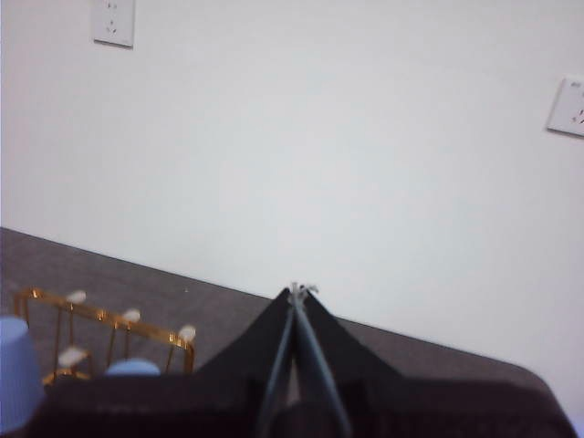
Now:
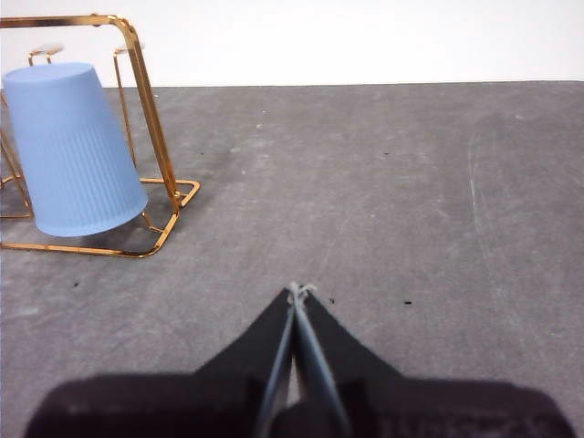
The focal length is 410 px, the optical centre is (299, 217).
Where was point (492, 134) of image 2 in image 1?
hidden
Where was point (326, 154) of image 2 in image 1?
hidden
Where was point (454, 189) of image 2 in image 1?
out of view
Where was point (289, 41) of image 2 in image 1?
[304, 274]
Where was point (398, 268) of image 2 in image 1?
out of view
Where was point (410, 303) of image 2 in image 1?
out of view
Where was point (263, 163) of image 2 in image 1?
hidden
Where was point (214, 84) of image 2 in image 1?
[238, 286]
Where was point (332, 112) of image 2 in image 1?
hidden
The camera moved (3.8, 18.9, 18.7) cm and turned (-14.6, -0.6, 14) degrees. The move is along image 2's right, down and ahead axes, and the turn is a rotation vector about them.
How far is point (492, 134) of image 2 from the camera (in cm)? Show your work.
Same point in image 1: hidden, so can't triangulate
Depth by eye ≈ 51.8 cm
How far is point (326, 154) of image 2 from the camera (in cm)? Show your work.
Same point in image 1: hidden, so can't triangulate
Depth by eye ≈ 49.3 cm
